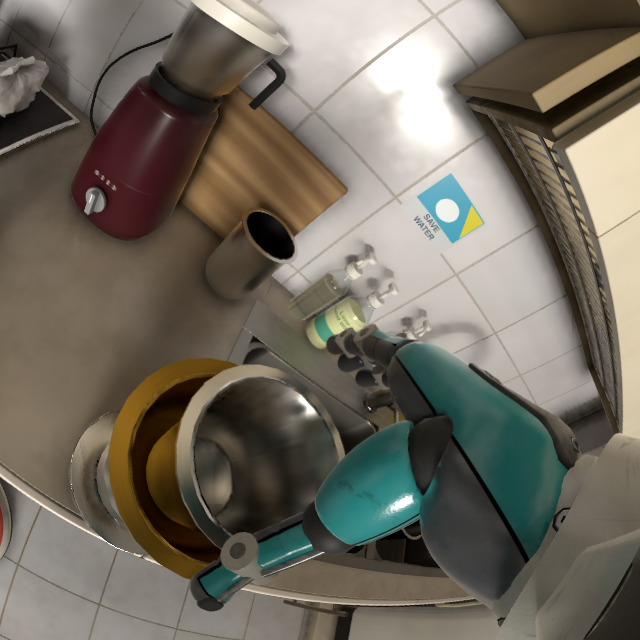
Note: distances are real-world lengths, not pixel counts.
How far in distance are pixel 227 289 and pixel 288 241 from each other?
0.13 metres

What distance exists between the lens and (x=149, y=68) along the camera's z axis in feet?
1.28

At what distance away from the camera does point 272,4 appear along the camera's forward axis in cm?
31.3

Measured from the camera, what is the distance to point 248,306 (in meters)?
0.57

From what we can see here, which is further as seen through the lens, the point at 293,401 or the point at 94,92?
the point at 94,92

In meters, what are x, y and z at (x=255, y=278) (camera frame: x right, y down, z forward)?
(-0.103, -0.066, 0.501)

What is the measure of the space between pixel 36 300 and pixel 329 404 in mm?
557

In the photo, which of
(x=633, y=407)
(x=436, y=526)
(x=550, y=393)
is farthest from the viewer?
(x=550, y=393)

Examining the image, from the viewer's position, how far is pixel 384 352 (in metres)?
0.10

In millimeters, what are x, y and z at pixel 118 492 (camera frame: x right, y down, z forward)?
(-71, 61, 86)

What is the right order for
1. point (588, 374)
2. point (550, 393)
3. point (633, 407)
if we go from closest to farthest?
point (633, 407), point (588, 374), point (550, 393)

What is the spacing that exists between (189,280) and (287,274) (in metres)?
0.22

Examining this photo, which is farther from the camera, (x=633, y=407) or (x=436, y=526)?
(x=633, y=407)

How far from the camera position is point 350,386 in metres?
0.68

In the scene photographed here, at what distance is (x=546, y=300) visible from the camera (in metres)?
0.58

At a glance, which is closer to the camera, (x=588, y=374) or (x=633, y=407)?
(x=633, y=407)

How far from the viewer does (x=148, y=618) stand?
0.65m

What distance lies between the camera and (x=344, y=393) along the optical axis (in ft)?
2.16

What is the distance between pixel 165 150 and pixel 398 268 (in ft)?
1.50

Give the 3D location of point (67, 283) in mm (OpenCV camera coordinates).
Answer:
(-338, -49, 335)

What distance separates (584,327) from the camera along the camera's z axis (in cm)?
59.4
